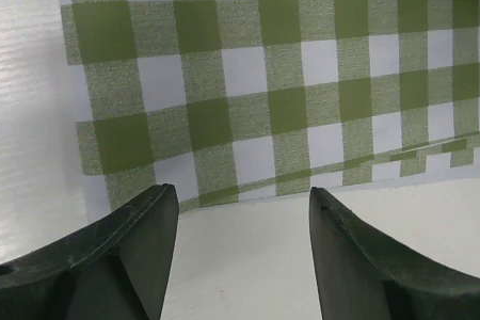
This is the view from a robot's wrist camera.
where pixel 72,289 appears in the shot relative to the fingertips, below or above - below
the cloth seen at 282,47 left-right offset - 0.021 meters right
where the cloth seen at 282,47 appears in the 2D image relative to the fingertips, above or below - above
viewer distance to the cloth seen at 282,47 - 0.231 meters
